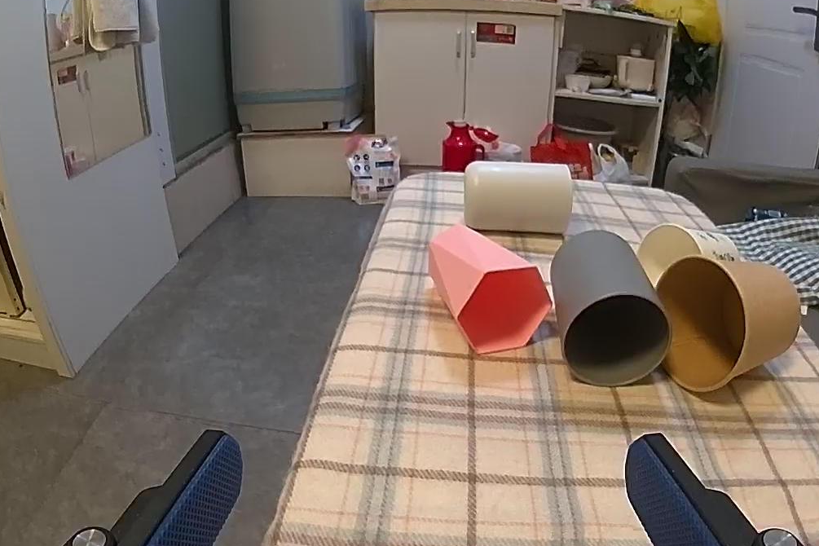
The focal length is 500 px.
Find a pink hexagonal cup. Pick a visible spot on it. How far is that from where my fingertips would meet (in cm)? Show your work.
Where the fingertips would meet: pixel (431, 428), depth ≈ 13.1 cm
Pink hexagonal cup: pixel (498, 297), depth ≈ 31.6 cm
Forward = object depth − fingertip depth = 31.6 − 13.1 = 18.5 cm
Right of the fingertips ≈ 4.2 cm
Down from the fingertips ≈ -3.5 cm
Straight-line distance = √(forward² + right² + down²) = √(18.5² + 4.2² + (-3.5)²) = 19.3 cm
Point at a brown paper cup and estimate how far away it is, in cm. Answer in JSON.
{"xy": [733, 315], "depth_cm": 34.2}
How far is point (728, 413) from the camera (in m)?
0.281
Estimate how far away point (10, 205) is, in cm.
76.2
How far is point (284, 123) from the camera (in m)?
1.851
